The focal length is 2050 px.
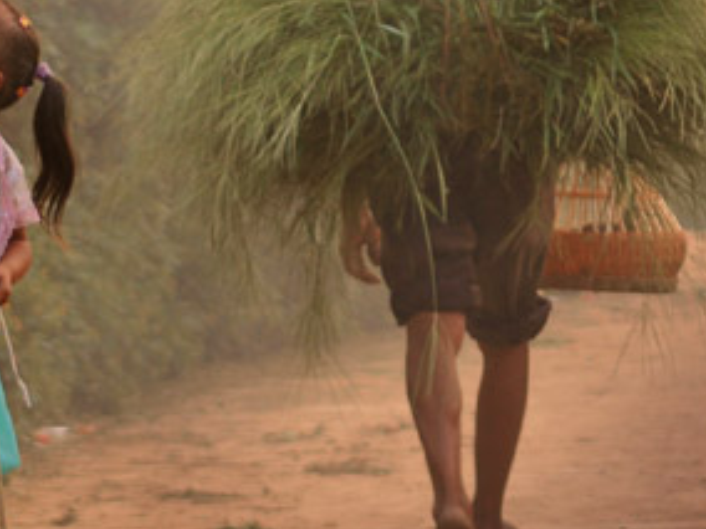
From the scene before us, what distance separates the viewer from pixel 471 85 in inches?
244

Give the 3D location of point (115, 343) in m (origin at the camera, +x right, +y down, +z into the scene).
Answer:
(-1.58, 0.53, 13.64)

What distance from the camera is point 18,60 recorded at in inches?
182

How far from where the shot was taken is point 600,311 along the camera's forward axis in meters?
20.1

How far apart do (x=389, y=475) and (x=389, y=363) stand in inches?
248

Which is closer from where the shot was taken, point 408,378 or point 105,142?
point 408,378

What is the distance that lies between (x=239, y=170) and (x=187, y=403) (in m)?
7.92

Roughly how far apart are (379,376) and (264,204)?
31.0 feet

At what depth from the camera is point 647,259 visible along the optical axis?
22.3 feet

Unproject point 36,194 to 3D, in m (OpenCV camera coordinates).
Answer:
(-0.78, -0.17, 5.00)

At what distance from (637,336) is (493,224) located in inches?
427

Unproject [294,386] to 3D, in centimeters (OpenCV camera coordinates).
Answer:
(-43, 89, 1513)

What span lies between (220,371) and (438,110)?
9928 millimetres

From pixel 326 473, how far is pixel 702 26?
4747 millimetres

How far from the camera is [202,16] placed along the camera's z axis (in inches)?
246

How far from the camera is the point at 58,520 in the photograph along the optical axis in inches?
339

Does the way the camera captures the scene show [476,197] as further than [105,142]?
No

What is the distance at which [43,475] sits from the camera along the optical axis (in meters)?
10.4

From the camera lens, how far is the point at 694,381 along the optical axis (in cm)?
1471

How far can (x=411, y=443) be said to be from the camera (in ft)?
38.5
